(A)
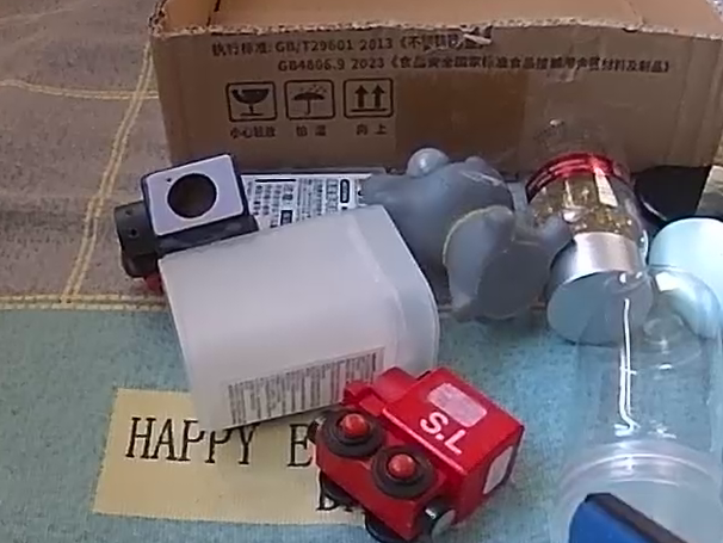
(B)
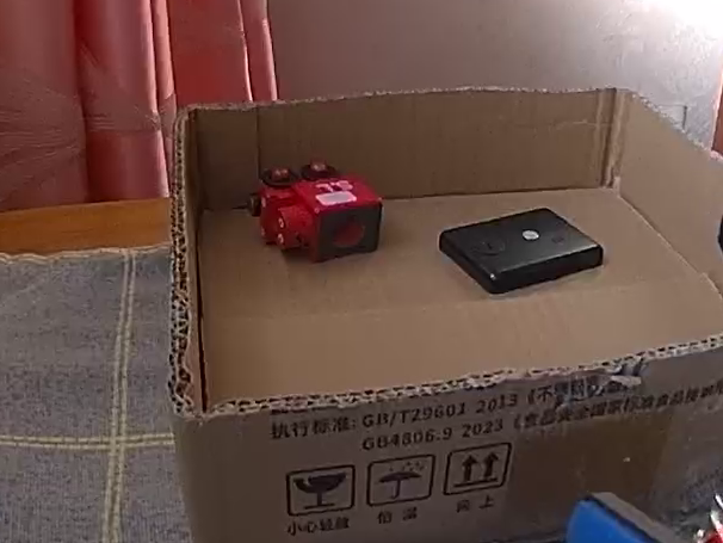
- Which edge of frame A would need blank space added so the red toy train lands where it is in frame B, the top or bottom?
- Bottom.
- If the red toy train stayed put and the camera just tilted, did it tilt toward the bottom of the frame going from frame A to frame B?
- Yes.
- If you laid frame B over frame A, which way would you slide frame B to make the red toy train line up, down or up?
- Down.
